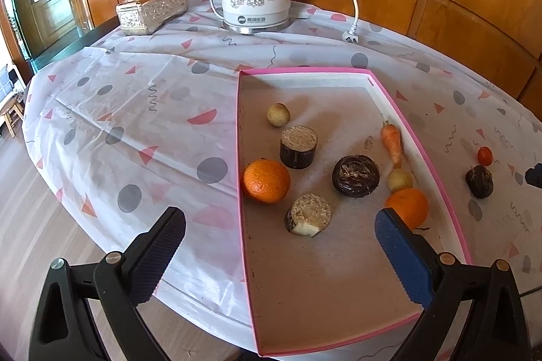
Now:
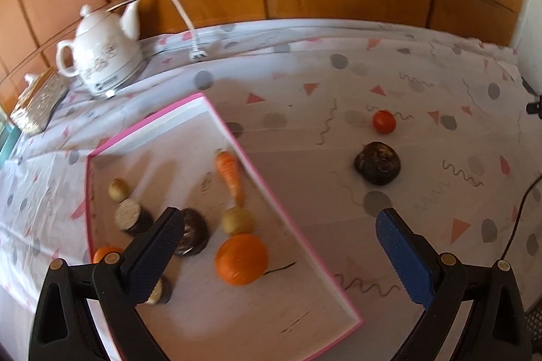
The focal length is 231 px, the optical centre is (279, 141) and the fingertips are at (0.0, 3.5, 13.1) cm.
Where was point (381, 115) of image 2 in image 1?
[484, 150]
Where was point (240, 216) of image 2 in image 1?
[408, 177]
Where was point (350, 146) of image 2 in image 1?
[463, 163]
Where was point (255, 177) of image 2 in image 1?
[416, 153]
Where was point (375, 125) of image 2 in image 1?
[478, 156]
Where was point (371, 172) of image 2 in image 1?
[478, 185]
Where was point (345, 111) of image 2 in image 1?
[461, 137]
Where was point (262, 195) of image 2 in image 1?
[415, 169]
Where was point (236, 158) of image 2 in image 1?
[399, 133]
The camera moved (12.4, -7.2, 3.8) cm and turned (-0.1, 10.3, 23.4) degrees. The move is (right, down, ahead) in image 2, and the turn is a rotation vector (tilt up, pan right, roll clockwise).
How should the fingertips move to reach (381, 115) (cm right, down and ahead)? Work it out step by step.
Same point in image 1: (484, 150)
Lens distortion: too large to triangulate
Depth by eye ≈ 25.9 cm
Right of the camera ≈ 12.3 cm
Down from the camera ≈ -3.1 cm
From the fingertips = (right, down, depth) − fingertips = (12.3, -3.1, 25.9) − (0.0, 3.5, 13.1) = (12.3, -6.6, 12.8) cm
Between the fingers? no
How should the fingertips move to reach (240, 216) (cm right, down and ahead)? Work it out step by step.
Same point in image 1: (408, 177)
Lens distortion: too large to triangulate
Depth by eye ≈ 17.8 cm
Right of the camera ≈ -3.2 cm
Down from the camera ≈ 6.1 cm
From the fingertips = (right, down, depth) − fingertips = (-3.2, 6.1, 17.8) − (0.0, 3.5, 13.1) = (-3.2, 2.6, 4.7) cm
Between the fingers? no
